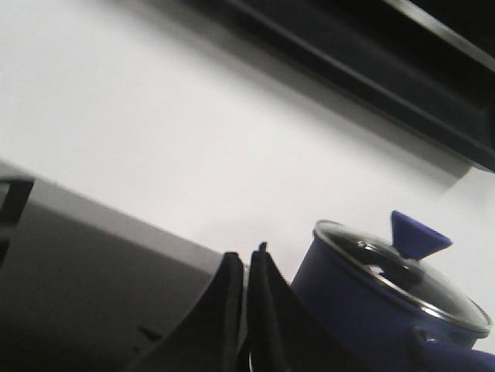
**How far is the fingertip position from the rounded dark blue knob? Give it in cm.**
About 26.7 cm

